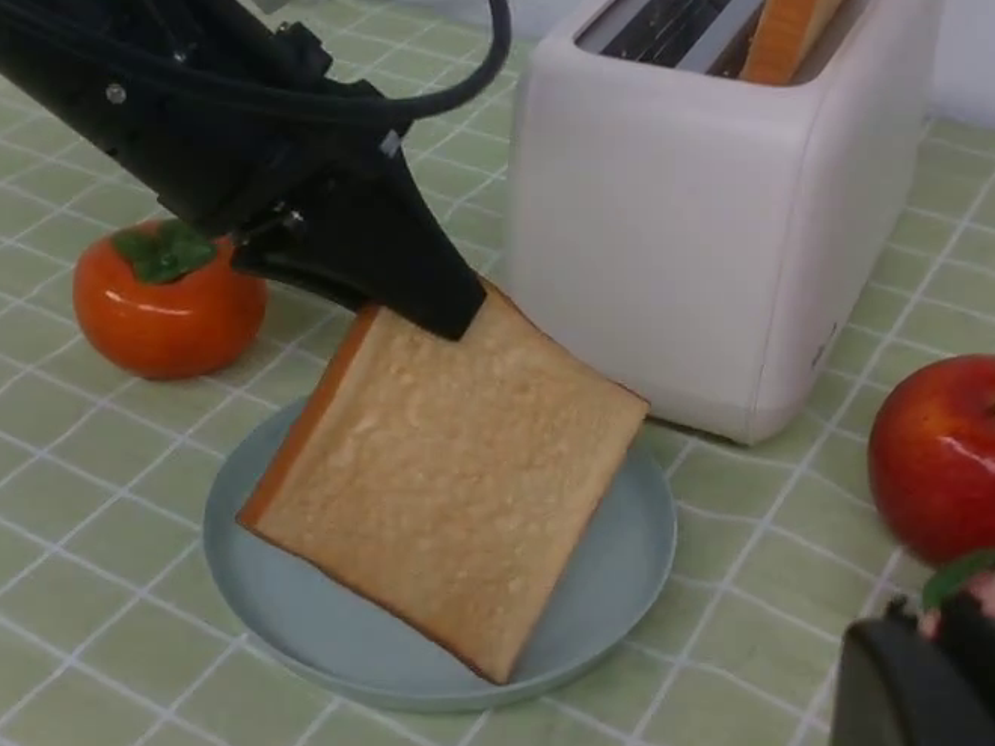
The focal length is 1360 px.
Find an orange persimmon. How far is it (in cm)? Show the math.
Position in the image: (171, 309)
Opposite edges: (77, 261), (251, 340)
Apparent size = √((251 − 77)² + (340 − 261)²) = 191 px
Actual size ≈ 8.9 cm
Distance from the camera = focal length × actual size / apparent size = 1360 × 8.9 / 191 = 63.4 cm
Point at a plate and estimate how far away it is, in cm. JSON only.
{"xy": [324, 630], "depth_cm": 52.2}
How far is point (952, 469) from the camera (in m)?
0.499
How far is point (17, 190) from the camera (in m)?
0.812
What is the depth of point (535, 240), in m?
0.564
